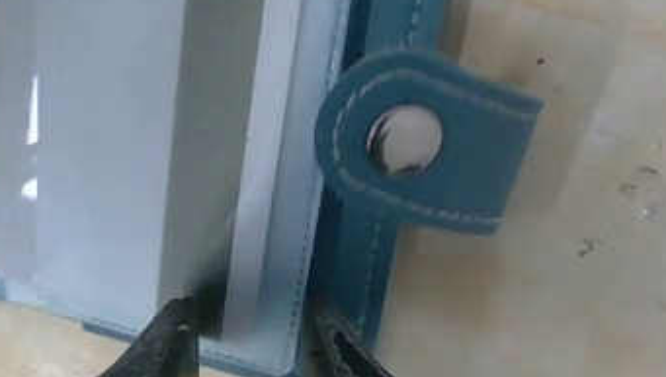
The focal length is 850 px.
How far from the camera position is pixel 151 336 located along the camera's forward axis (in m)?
0.119

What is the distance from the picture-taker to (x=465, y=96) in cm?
13.1

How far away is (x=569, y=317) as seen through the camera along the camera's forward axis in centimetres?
14.4

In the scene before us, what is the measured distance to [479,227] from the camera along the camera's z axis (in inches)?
5.40

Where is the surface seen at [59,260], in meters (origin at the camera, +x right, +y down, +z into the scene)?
(-0.051, 0.014, 0.155)

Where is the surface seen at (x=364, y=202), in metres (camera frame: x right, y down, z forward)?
(0.005, 0.002, 0.137)

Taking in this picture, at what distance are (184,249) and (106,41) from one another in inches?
1.50

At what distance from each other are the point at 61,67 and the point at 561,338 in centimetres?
9.7

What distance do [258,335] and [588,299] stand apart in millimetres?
57

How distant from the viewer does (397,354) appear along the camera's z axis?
0.506 ft

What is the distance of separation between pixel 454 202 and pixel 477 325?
26 mm

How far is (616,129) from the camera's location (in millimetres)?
133

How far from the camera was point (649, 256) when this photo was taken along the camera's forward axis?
0.138m

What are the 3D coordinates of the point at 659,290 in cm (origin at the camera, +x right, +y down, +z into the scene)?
(5.2, 1.6, 13.9)

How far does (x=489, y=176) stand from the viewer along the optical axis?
0.134 meters

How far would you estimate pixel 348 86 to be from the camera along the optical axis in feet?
0.431

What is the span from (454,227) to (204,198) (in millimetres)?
42

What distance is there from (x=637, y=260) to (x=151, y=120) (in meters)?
0.083
